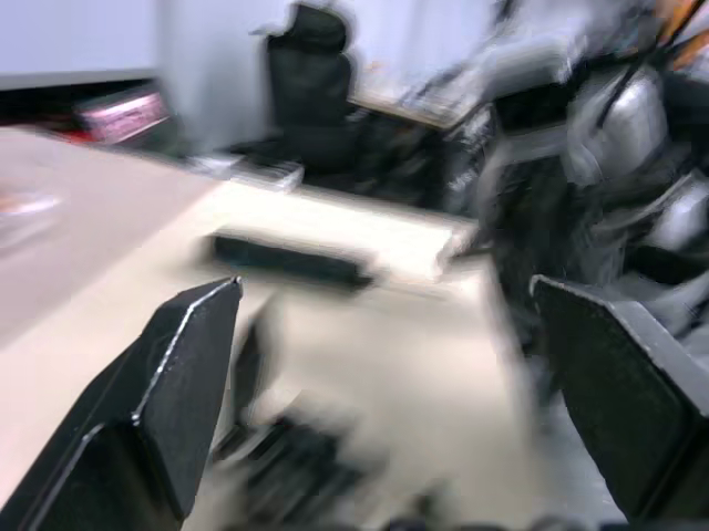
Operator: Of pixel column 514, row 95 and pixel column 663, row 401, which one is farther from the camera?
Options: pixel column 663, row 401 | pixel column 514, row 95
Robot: pixel column 514, row 95
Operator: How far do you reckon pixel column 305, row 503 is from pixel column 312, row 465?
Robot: 17 mm
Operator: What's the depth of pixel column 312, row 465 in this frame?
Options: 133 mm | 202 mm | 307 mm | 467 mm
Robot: 202 mm
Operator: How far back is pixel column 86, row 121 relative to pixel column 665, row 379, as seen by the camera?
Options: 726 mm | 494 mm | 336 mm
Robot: 726 mm
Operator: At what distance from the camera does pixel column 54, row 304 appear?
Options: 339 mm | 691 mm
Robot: 339 mm
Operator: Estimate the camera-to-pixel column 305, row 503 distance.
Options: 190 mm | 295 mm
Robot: 190 mm
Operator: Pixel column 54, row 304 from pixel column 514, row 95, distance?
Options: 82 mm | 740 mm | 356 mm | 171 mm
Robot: 356 mm
